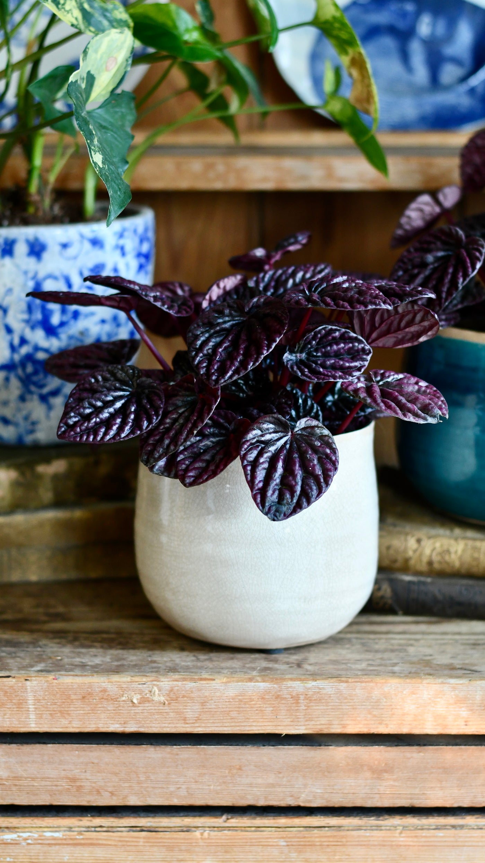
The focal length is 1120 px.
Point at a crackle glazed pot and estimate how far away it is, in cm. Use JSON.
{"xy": [259, 555], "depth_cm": 61.7}
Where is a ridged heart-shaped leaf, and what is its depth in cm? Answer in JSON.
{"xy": [85, 299], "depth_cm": 62.2}
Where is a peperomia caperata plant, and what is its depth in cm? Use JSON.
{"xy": [251, 373], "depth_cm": 63.3}
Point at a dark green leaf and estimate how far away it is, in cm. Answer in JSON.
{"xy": [107, 140], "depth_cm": 60.2}
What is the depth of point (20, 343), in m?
0.75
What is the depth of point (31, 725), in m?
0.63
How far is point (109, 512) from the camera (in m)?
0.77
